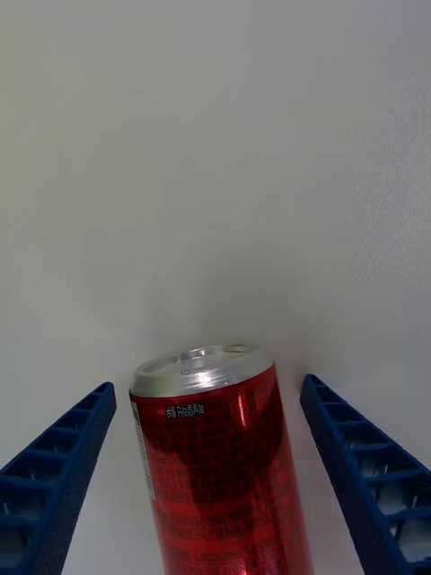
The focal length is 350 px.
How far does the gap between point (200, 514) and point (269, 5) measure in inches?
6.91

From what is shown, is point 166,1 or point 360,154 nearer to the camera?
point 360,154

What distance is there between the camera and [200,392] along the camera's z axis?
0.328 feet

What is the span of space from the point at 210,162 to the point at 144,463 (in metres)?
0.115

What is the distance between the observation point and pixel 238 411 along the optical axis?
10.1cm

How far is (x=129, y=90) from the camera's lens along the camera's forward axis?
0.519 feet

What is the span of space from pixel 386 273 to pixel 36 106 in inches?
7.30

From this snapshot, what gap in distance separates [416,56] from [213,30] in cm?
7.7

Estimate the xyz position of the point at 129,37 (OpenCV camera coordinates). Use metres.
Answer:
(-0.038, -0.113, 0.156)

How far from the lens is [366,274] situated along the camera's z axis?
12.5 cm

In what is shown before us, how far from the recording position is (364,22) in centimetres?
11.9

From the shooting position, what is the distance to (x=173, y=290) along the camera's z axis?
0.156m

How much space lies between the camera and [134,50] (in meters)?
0.156

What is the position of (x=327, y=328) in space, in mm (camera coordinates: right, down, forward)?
(42, 15, 132)

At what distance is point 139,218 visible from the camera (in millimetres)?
161

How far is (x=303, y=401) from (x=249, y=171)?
90 mm

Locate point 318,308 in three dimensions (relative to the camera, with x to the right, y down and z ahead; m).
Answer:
(0.039, 0.007, 0.132)

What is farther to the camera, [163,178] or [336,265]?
[163,178]

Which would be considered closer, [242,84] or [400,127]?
[400,127]

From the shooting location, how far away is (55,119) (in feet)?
0.579

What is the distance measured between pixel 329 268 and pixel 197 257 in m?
0.054
